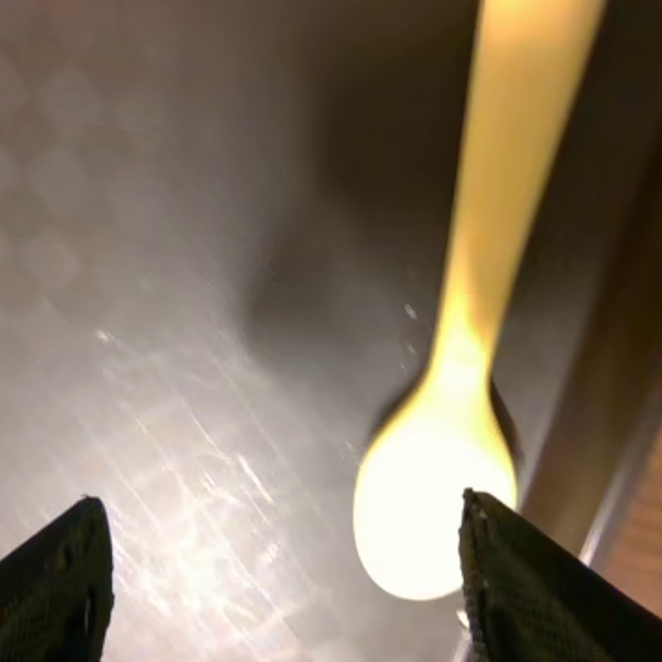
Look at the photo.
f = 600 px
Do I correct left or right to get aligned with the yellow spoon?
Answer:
right
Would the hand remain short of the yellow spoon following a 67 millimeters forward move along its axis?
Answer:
no
